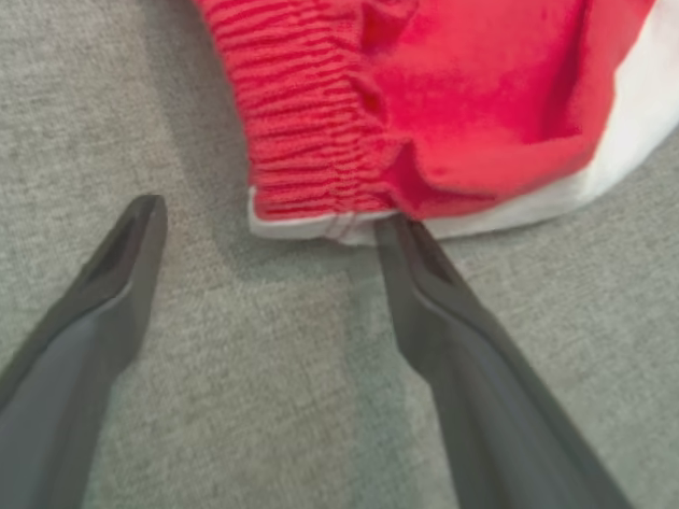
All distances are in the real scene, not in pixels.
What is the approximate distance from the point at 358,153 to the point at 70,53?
0.07 meters

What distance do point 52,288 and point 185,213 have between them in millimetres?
28

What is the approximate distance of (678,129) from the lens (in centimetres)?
16.9

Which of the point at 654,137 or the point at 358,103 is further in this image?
the point at 654,137

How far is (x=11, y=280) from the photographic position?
8.3cm

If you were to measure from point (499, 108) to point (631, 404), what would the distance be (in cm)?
7.4

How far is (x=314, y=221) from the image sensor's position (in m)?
0.09

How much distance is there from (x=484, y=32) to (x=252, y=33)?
0.228 ft

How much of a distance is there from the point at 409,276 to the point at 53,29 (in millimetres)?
88

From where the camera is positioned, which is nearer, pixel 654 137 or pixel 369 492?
pixel 369 492

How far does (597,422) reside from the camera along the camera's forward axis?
12.9cm

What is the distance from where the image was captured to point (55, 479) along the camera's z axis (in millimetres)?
63

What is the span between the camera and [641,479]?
13.2 cm

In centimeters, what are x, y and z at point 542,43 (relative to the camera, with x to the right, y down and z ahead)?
(5.2, -5.4, 13.7)

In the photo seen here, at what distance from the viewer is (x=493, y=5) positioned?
13.2 centimetres

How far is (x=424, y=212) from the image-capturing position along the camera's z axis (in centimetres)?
9.8

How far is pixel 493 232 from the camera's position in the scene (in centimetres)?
12.8

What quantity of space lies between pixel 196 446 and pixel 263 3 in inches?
2.95

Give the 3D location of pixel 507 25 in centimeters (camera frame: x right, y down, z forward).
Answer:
(4.2, -5.8, 13.2)

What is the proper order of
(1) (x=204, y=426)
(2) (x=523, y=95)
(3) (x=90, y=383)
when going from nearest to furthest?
(3) (x=90, y=383) < (1) (x=204, y=426) < (2) (x=523, y=95)

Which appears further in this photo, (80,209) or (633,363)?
(633,363)

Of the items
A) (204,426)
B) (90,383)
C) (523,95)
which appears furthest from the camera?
(523,95)

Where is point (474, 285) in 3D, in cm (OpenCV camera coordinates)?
(2.9, 0.6, 12.2)
